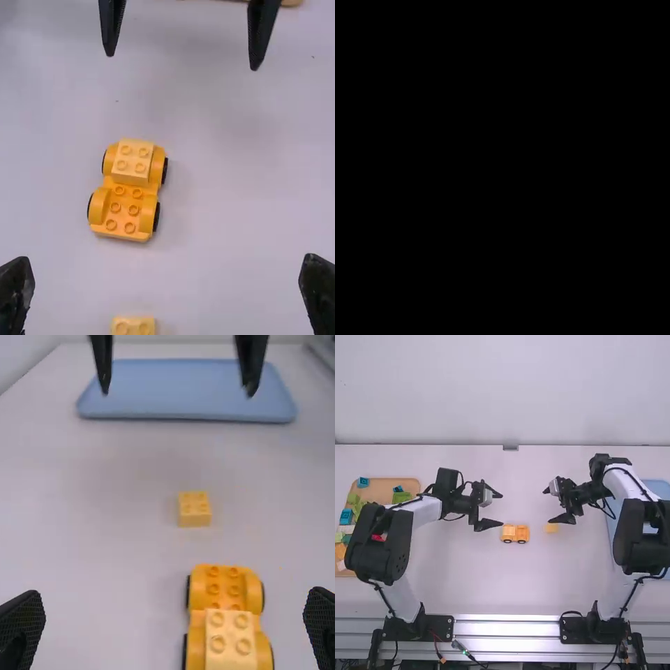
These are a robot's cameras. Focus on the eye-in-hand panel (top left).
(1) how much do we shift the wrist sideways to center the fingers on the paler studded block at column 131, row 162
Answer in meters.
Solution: Left by 0.032 m.
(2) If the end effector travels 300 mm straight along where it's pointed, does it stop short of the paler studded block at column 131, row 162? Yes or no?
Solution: No.
